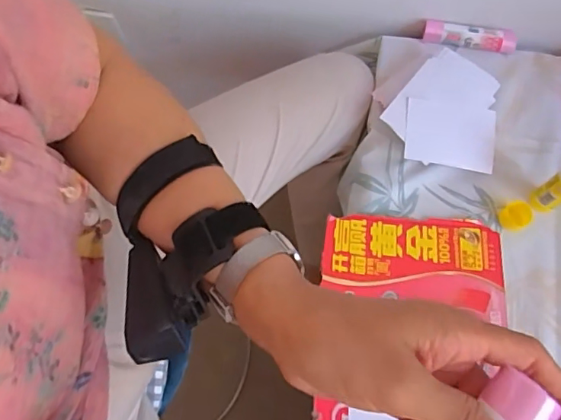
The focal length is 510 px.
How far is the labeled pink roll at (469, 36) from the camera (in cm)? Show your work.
Endpoints: (422, 30), (516, 44)
True size ≈ 12.8 cm
Size in the image = √((516 - 422)² + (44 - 30)²) = 95 px
Distance from the camera = focal length × true size / size in the image = 510 × 12.8 / 95 = 68.7 cm
